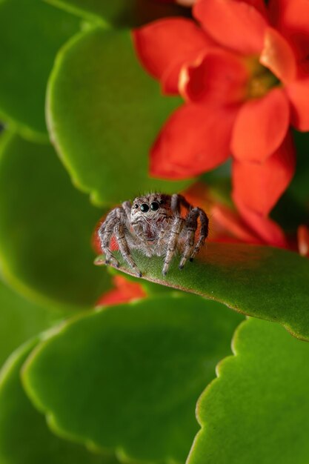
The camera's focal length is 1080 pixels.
In this image, the depth of the red petal at 192,141 is roughly 10 centimetres.
The real width of the large green leaf at 132,374 is roughly 2 centimetres.
Seen from the camera, the jumping spider at 154,229 lies at a depth of 8 centimetres.
